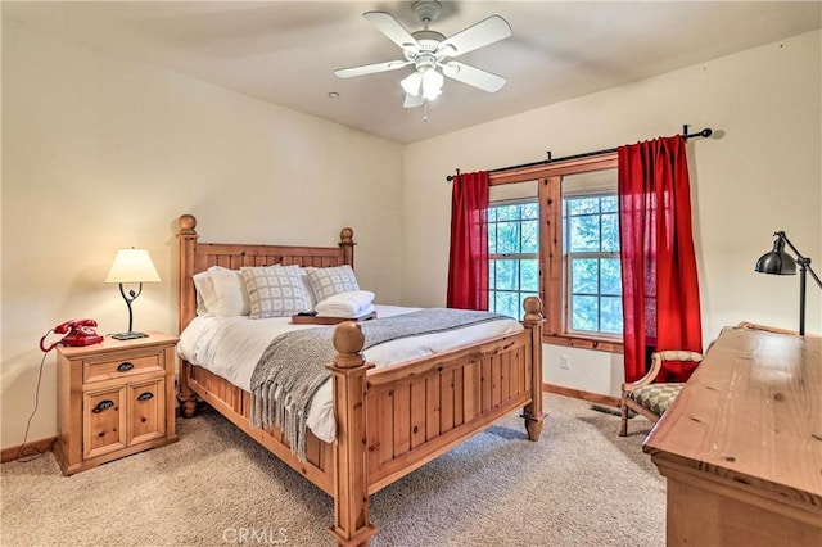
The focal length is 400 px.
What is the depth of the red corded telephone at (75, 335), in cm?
240.8
